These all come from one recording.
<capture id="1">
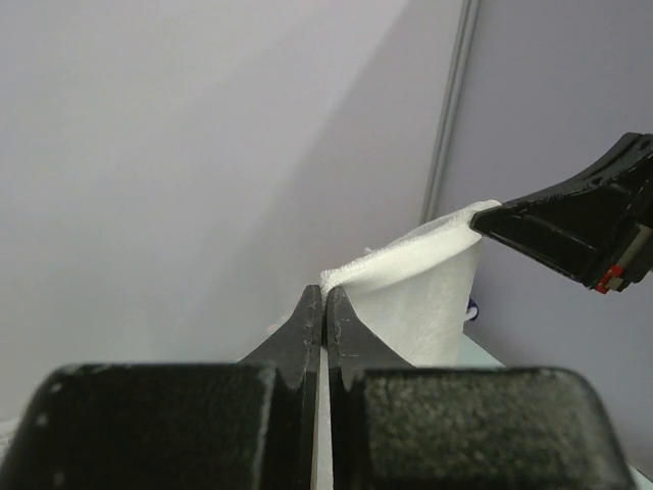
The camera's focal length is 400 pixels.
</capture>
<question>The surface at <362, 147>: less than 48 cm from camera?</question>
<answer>no</answer>
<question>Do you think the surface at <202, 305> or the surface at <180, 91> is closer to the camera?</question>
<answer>the surface at <180, 91></answer>
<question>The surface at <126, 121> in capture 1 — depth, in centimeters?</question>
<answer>56.2 cm</answer>
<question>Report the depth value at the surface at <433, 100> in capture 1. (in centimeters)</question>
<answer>88.0 cm</answer>
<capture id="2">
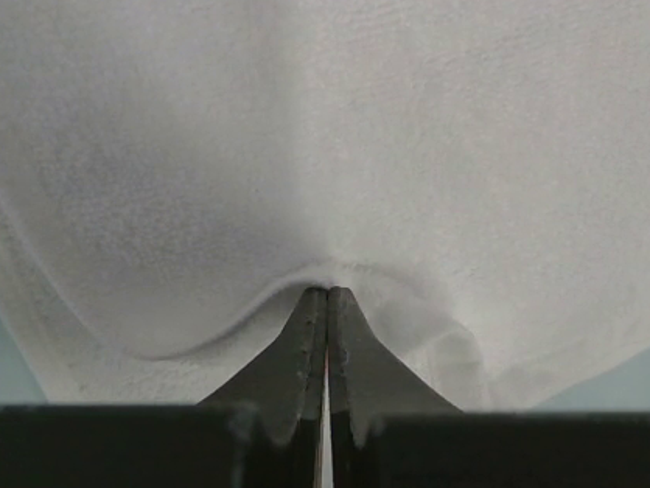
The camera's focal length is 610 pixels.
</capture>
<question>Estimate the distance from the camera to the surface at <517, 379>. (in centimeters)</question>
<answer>21.6 cm</answer>
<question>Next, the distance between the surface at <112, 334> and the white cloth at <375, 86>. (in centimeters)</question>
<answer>8.2 cm</answer>
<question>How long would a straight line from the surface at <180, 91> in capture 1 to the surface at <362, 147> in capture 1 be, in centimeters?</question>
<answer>38.1 cm</answer>
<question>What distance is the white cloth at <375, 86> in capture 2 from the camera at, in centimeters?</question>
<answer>13.0 cm</answer>
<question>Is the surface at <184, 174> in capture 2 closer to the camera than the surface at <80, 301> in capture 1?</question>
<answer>yes</answer>
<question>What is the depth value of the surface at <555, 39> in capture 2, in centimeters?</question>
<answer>14.1 cm</answer>
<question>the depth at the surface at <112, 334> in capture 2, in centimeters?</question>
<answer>14.1 cm</answer>
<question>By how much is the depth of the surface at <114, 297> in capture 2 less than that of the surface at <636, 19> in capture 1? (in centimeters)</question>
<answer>47.8 cm</answer>
